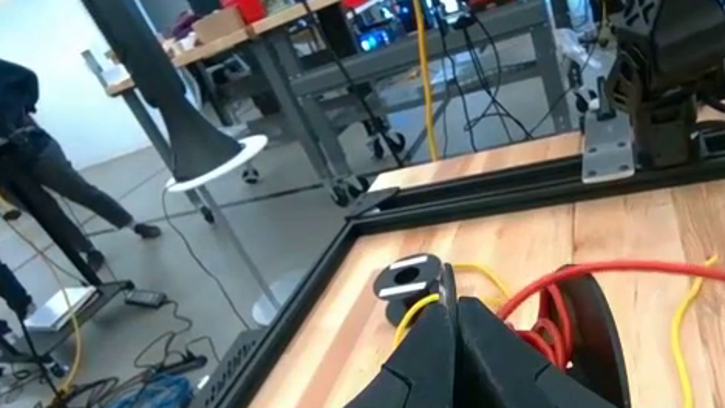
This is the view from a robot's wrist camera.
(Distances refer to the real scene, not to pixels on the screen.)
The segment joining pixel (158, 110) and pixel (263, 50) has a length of 0.81 m.
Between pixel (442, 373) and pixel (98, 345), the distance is 2.76 m.
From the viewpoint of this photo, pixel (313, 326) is 0.50 m away.
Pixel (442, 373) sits 0.07 m from the camera.
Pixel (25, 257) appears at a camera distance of 3.04 m.
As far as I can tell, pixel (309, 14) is 2.30 m from the camera.
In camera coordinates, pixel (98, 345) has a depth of 2.44 m.
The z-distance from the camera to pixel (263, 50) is 2.42 m.
